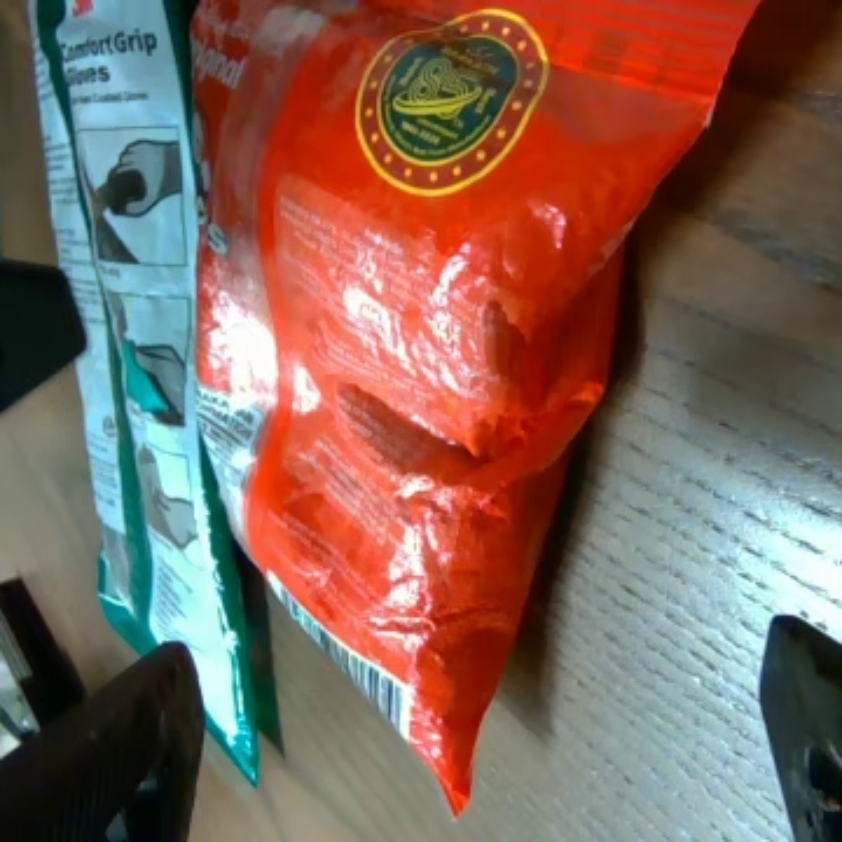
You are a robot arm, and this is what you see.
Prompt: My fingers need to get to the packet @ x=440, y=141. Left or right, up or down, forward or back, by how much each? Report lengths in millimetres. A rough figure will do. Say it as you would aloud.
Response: three millimetres to the left; sixty-three millimetres up; thirty-six millimetres forward

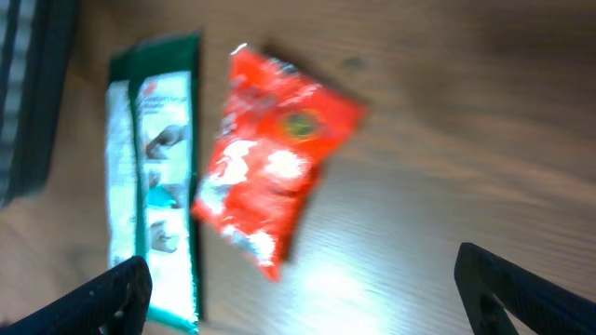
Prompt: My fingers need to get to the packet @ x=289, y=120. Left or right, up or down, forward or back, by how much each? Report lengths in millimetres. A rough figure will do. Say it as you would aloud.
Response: six millimetres to the left; seven millimetres up; one hundred fifty-two millimetres forward

